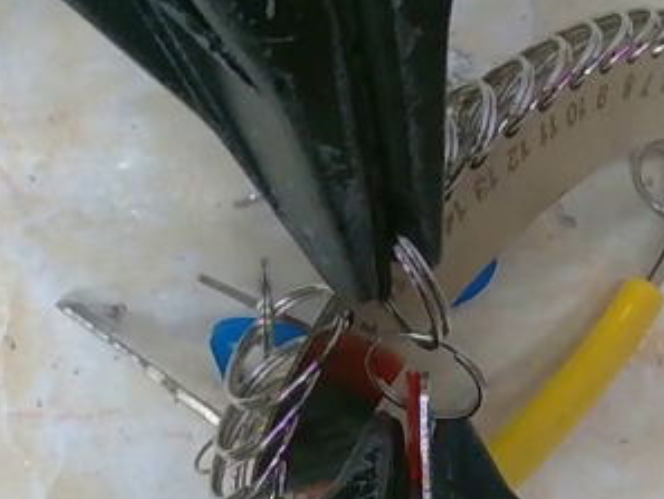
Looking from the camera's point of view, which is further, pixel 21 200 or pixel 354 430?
pixel 21 200

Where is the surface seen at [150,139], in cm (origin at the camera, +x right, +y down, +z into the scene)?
(-3.7, -2.2, 19.1)

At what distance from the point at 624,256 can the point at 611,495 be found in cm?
5.8

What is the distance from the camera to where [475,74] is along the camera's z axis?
0.650ft

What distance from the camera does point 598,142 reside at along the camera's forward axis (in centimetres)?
16.8

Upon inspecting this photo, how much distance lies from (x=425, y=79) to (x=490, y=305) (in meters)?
0.117

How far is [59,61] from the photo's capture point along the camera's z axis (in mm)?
189

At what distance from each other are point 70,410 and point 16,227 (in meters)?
0.039

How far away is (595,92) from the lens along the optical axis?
0.520 ft

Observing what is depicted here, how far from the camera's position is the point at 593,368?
194 mm

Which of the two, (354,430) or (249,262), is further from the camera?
(249,262)

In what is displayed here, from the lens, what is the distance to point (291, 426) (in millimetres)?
144

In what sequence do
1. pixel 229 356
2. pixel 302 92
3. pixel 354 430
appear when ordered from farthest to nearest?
pixel 229 356, pixel 354 430, pixel 302 92

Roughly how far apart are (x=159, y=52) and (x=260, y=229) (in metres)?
0.082

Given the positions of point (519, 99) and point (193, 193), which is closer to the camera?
point (519, 99)

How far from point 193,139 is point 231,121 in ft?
0.272

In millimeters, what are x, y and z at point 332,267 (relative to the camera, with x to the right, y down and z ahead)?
(0, 2, 110)

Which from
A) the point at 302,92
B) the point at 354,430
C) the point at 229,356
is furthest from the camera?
the point at 229,356

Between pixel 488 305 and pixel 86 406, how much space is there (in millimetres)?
90

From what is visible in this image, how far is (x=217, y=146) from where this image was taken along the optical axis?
0.630ft

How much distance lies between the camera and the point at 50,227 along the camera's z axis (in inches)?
7.43

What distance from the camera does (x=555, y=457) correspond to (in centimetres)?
20.1

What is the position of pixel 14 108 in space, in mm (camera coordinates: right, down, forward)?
(-63, -28, 188)
